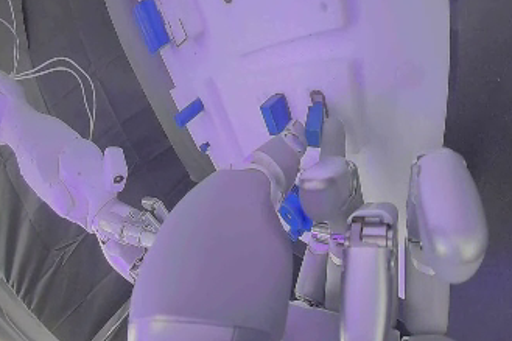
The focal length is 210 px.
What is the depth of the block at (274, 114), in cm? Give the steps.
Physical size ~ 2.2 cm
Edges: (263, 119), (290, 108)
Size in the image = sqrt((290 - 263)**2 + (119 - 108)**2) = 29 px
Depth = focal length * physical size / size in the image = 210 * 2.2 / 29 = 15.9 cm
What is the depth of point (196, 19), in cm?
17.0
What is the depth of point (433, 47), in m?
0.076
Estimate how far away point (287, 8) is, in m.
0.108
